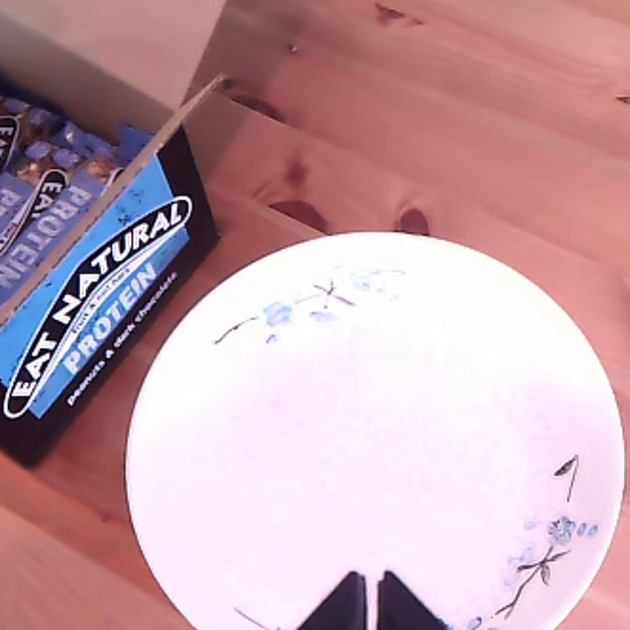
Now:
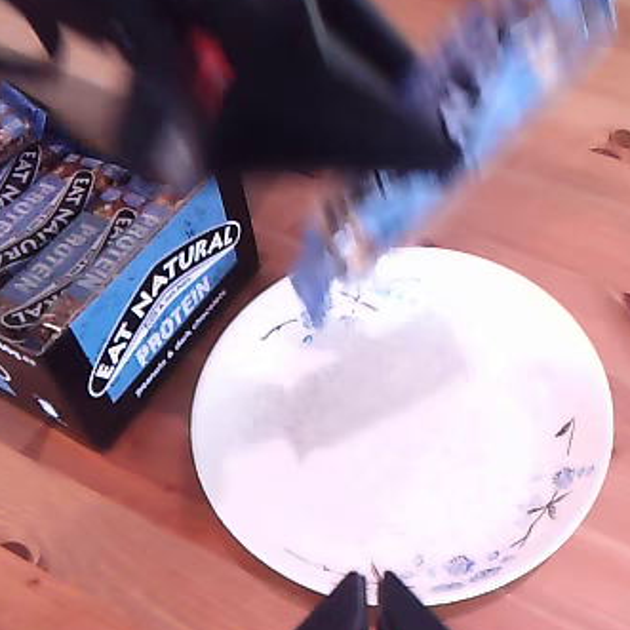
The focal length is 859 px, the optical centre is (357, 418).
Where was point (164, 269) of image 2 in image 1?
[93, 265]
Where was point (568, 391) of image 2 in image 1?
[571, 420]
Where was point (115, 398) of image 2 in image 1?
[40, 414]
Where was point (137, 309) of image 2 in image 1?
[61, 315]
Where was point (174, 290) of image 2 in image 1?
[108, 285]
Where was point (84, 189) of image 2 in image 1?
[6, 142]
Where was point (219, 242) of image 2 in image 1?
[165, 223]
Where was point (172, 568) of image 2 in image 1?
[107, 614]
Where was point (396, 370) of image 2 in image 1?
[373, 381]
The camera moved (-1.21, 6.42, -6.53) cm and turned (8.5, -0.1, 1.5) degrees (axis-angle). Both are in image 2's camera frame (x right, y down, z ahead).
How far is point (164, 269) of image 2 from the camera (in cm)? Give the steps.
In image 1: (93, 265)
Lens distortion: small
With the camera's turn undone = (93, 265) rotated by (-8.5, 0.1, -1.5) degrees = (96, 401)
Parallax in y = 401 − 269 = 132 px
Pixels from centre = 401 − 418 = -17 px
Depth = (focal length × move down − pixels from centre × move ahead) ÷ parallax = (859 × 6.42 − (-17) × (-6.53)) ÷ 132 = (5514.78 − 111.01) ÷ 132 = 5403.77 ÷ 132 = 40.9 cm
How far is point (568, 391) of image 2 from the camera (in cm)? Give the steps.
In image 1: (571, 420)
Lens distortion: small
With the camera's turn undone = (571, 420) rotated by (-8.5, 0.1, -1.5) degrees = (577, 543)
Parallax in y = 543 − 391 = 152 px
Pixels from centre = 543 − 418 = 125 px
Depth = (focal length × move down − pixels from centre × move ahead) ÷ parallax = (859 × 6.42 − 125 × (-6.53)) ÷ 152 = (5514.78 − (-816.25)) ÷ 152 = 6331.03 ÷ 152 = 41.7 cm
